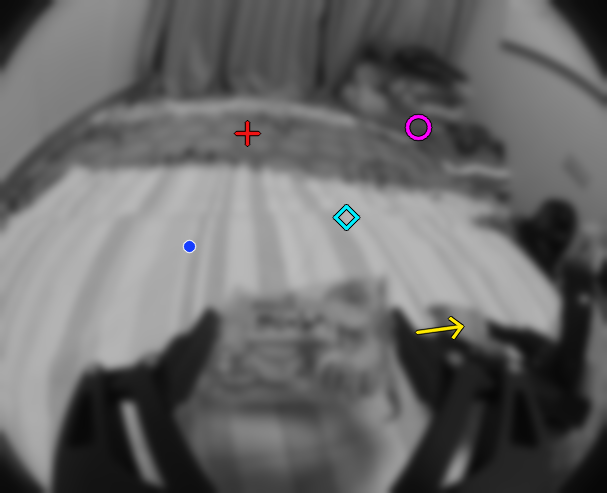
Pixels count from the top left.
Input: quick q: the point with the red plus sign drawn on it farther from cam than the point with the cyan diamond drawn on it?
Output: yes
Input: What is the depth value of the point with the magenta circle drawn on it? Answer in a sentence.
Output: I'd estimate 1016 millimeters.
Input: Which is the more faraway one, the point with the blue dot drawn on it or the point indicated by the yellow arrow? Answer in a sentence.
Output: I'd go with the point with the blue dot drawn on it.
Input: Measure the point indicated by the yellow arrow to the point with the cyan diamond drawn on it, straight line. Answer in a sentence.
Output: I get 212 millimeters.
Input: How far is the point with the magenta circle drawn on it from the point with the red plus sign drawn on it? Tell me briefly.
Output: 933 millimeters
